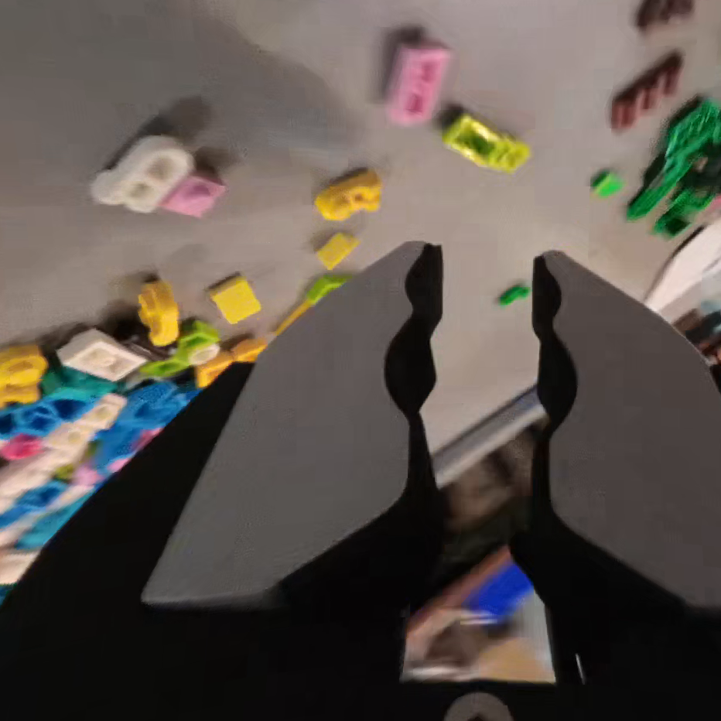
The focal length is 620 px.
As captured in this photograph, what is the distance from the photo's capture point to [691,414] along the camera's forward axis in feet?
0.258

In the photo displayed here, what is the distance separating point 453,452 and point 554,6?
0.433m

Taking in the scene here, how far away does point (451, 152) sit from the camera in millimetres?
146

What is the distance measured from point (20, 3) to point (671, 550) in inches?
3.77

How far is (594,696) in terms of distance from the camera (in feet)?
0.170

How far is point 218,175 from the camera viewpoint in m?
0.117

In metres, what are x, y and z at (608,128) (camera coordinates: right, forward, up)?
(0.079, 0.178, 0.074)

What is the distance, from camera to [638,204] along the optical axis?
0.802ft

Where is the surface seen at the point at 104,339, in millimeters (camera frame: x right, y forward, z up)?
(-47, 135, 6)

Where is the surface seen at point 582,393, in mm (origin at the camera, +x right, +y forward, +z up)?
(32, 85, -4)

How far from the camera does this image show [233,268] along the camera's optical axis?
14.5cm

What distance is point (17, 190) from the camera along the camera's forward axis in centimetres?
10.1

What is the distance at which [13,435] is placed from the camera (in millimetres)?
151

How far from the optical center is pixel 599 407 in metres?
0.082
